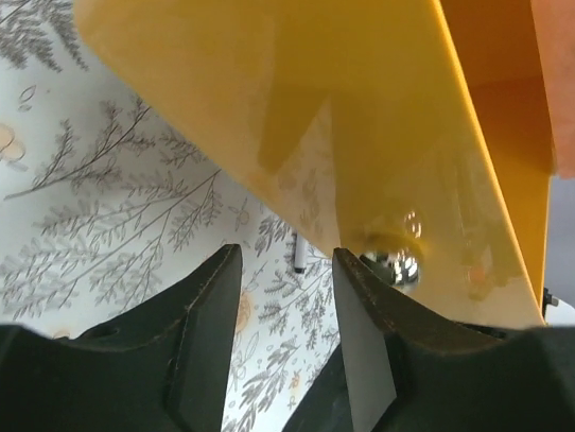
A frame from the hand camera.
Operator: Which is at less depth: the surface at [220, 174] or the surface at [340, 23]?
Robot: The surface at [340, 23]
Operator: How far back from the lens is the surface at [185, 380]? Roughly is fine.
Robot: Approximately 3 in
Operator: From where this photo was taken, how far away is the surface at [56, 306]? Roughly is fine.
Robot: Approximately 7 in
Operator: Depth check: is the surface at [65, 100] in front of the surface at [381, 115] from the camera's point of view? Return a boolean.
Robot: False
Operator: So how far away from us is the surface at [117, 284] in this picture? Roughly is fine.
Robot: Approximately 8 in
